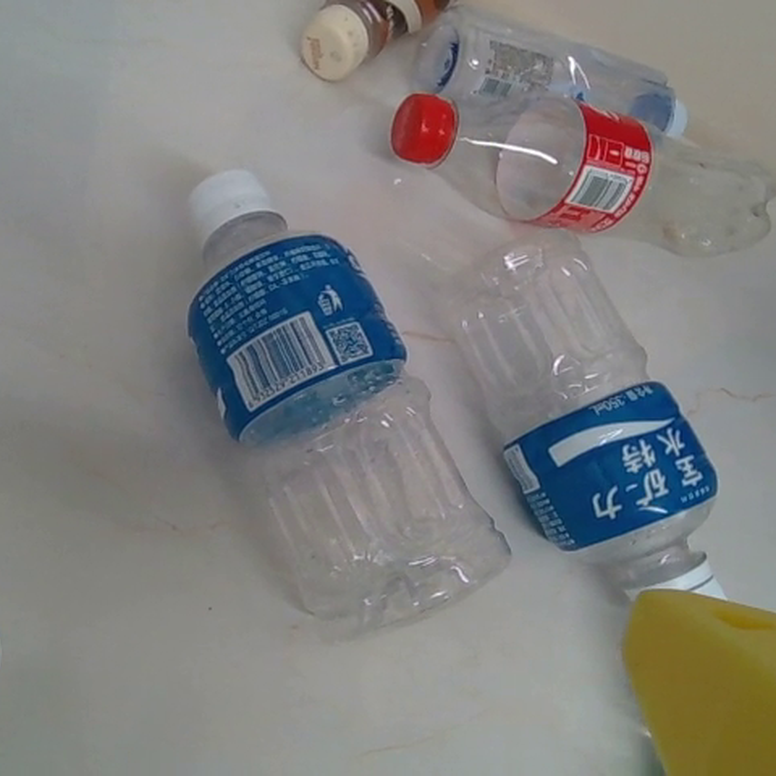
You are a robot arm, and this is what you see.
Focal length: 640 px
(1) An arrow drawn on the photo from the white cap at pixel (228, 194) to the blue-labelled bottle at pixel (387, 537) points which way horizontally, right or left?
Solution: right
(2) If this photo were rotated a full 360 degrees, would the blue-labelled bottle at pixel (387, 537) end up to the left or right of the white cap at pixel (228, 194)?
Solution: right
(3) Calling sorted(objects, key=lambda o: o.y) on pixel coordinates with y pointing down, which is first, the white cap at pixel (228, 194) or the blue-labelled bottle at pixel (387, 537)?
Solution: the white cap
